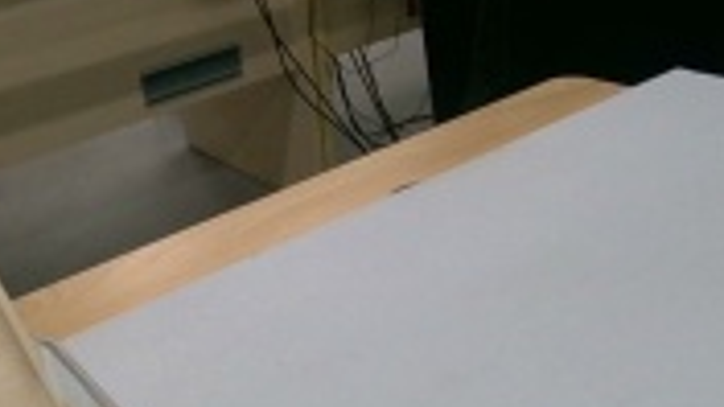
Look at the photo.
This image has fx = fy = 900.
Q: How much distance separates the camera from the surface at (322,55)?
A) 1.1 m
B) 1.9 m
A: B
Q: Is it the case that the surface at (174,187) lies farther from the camera than the surface at (84,133)?
A) No
B) Yes
A: B
Q: I want to know how far the surface at (466,100) is from the camera.
A) 3.7 m
B) 17.3 m
C) 1.7 m
D) 8.1 m
A: C
